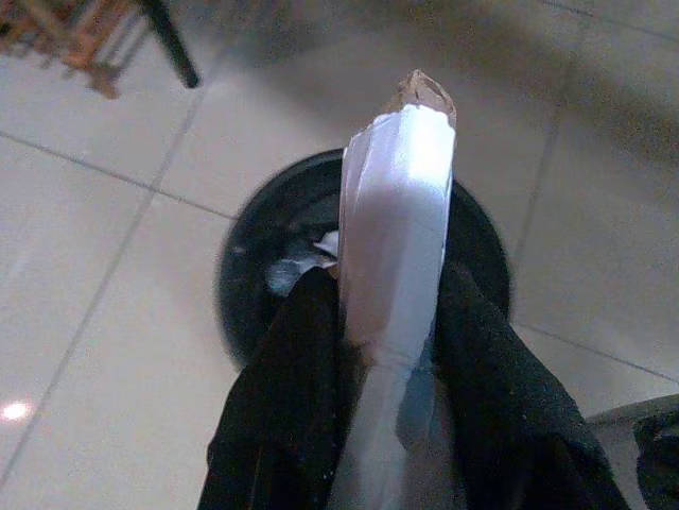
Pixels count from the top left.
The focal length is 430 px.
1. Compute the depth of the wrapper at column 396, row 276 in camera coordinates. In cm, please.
6.8 cm.
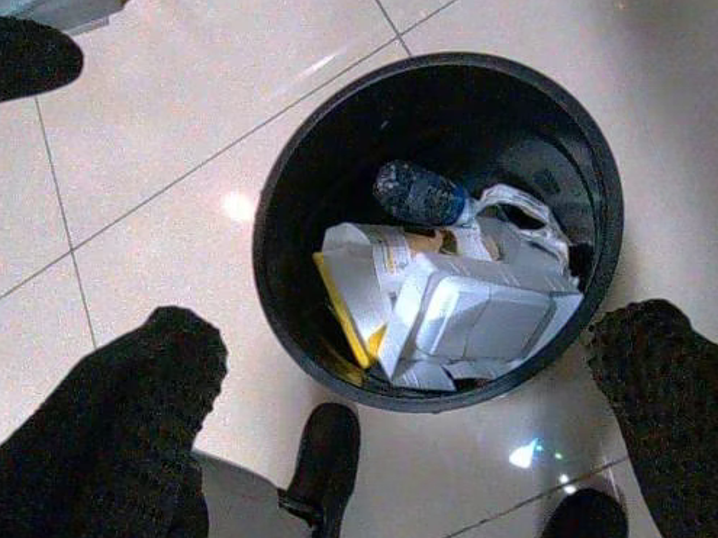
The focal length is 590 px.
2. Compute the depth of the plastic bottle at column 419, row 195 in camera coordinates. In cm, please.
48.3 cm.
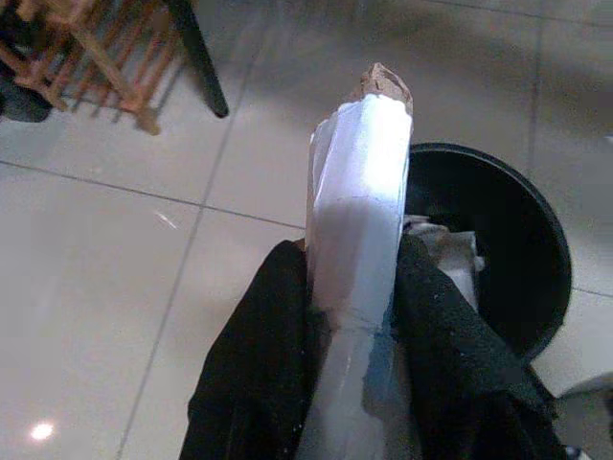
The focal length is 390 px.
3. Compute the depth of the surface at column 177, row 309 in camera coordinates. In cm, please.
62.8 cm.
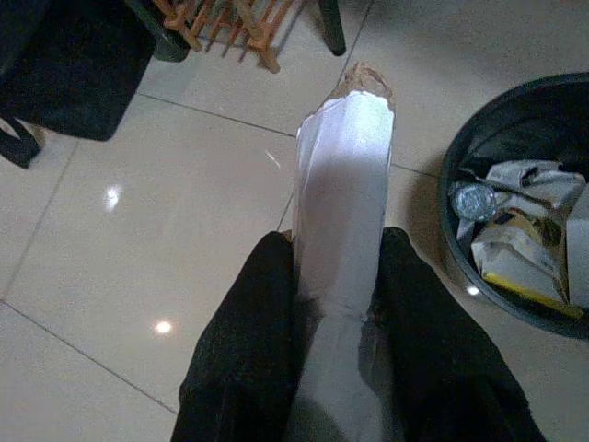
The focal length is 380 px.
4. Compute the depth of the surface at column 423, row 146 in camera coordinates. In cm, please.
62.2 cm.
